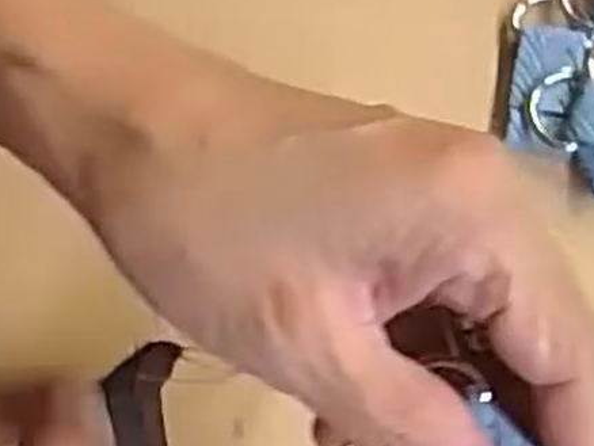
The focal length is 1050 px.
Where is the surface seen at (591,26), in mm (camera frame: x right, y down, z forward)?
(84, -57, 294)

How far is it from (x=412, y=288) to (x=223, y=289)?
0.032 meters

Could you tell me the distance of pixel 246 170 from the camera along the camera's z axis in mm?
174

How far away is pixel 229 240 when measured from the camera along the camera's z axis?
0.566 feet

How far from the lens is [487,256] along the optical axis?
0.562 ft

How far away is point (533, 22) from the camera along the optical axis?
0.299 metres

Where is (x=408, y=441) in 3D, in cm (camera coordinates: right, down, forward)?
(1.8, 3.6, 17.3)

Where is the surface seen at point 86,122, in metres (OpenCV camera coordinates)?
(-0.035, -0.017, 0.184)

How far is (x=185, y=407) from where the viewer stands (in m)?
0.286

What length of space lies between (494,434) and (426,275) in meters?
0.034

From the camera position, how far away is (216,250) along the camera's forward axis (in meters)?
0.173

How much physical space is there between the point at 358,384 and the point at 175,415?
12.4 centimetres

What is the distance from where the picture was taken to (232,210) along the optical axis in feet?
0.567

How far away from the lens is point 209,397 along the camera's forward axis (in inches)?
11.28

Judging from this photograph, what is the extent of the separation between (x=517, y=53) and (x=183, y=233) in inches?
6.15

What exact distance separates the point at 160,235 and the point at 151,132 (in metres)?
0.018

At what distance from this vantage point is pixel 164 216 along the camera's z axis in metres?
0.174
